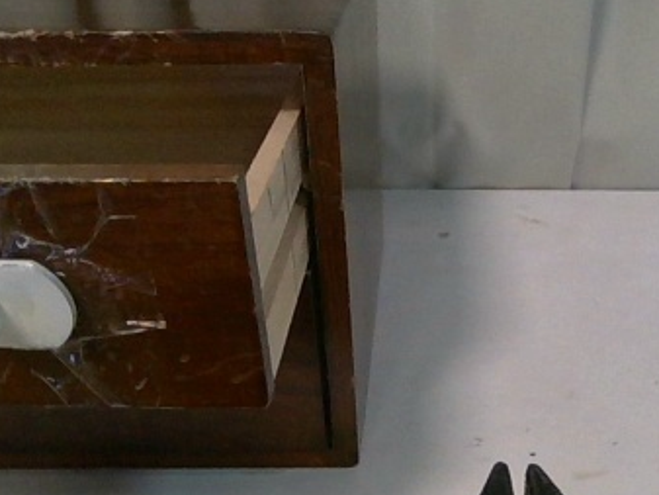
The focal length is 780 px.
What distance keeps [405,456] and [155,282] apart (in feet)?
0.684

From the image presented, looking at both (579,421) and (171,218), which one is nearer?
(171,218)

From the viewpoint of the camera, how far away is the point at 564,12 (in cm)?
57.7

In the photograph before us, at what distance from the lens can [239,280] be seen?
22.6cm

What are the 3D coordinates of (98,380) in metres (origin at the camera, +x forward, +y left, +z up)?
(0.247, 0.070, -0.041)

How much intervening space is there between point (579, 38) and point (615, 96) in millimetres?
60

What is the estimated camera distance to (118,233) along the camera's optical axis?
0.727 feet

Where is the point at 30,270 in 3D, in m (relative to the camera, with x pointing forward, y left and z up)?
(0.226, 0.081, -0.007)

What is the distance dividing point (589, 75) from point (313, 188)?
378 mm

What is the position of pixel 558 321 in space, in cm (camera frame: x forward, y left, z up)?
(49.5, -15.0, -4.8)

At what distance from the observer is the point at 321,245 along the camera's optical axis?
1.063ft

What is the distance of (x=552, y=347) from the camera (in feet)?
1.545

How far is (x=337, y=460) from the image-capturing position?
15.10 inches

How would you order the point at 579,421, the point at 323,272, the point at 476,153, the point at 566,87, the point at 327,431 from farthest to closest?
the point at 476,153
the point at 566,87
the point at 579,421
the point at 327,431
the point at 323,272

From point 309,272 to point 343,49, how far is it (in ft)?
0.300

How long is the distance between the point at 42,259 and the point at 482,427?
0.258 meters

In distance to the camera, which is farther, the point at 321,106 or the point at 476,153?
the point at 476,153

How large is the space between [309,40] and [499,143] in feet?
1.274

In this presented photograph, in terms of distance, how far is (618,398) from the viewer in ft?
1.382

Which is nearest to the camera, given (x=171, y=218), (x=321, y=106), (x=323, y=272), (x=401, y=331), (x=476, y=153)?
(x=171, y=218)

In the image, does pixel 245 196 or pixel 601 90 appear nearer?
pixel 245 196

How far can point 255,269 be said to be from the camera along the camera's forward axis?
231 millimetres

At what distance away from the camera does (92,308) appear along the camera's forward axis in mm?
234
